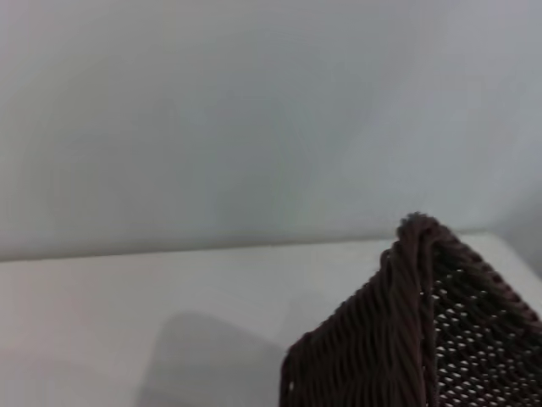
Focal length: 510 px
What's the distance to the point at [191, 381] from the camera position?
357 millimeters.

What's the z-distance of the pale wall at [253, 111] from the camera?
366 millimeters.

